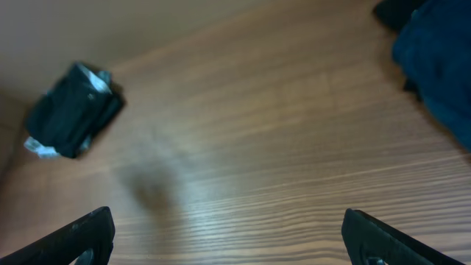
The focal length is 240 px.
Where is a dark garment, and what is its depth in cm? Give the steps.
Position in the image: (72, 112)
Edges: (42, 144), (95, 89)
Size in the image = sqrt((95 - 42)**2 + (144 - 89)**2) = 76 px
Physical size ~ 23.0 cm
Distance = focal length * physical size / size in the image = 240 * 23.0 / 76 = 72.6 cm
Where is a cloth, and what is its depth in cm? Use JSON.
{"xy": [432, 45], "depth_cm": 38.6}
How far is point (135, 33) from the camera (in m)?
0.705
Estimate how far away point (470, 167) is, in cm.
35.3
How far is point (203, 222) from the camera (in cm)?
48.0
